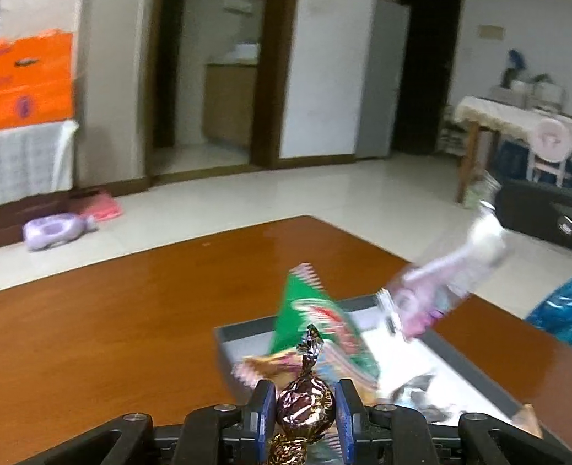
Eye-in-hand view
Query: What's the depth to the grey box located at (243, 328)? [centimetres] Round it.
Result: 34 cm
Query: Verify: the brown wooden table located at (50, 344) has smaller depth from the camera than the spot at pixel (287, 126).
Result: Yes
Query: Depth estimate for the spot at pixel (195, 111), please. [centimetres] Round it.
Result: 400 cm
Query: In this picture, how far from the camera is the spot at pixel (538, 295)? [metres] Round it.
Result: 1.67 m
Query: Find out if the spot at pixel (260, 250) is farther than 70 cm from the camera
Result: No
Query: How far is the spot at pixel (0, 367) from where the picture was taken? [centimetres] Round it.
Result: 31 cm
